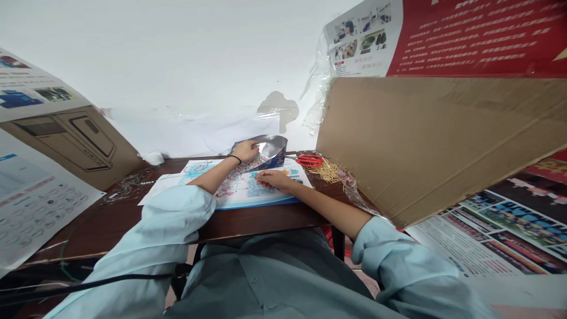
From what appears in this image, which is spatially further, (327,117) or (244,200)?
(327,117)

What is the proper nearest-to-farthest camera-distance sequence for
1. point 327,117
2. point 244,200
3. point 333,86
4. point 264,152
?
point 244,200 → point 333,86 → point 327,117 → point 264,152

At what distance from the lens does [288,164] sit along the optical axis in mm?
534

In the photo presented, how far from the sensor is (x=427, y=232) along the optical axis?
27.9 cm

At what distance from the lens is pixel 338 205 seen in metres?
0.30

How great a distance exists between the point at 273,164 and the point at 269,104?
26.5 centimetres

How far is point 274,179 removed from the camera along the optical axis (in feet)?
1.17

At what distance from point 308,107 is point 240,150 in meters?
0.31

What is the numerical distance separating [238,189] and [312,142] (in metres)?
0.39

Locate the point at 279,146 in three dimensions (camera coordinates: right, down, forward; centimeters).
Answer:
(-0.9, -7.6, 56.9)

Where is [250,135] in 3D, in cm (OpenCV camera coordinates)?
(-11.7, -12.4, 52.8)

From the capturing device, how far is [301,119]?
20.77 inches

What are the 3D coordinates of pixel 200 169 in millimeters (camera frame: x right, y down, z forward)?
(-288, 45, 503)

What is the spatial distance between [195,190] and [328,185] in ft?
1.15

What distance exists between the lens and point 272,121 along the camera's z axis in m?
0.51

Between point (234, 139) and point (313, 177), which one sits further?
point (234, 139)

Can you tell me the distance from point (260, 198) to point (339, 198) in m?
0.22

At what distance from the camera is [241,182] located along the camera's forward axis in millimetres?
443

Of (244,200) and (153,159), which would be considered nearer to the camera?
(244,200)

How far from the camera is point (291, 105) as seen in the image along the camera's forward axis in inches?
19.06

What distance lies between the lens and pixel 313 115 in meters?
0.52

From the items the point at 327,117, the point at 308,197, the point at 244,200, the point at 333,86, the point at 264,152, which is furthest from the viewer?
the point at 264,152

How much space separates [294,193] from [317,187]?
0.362ft
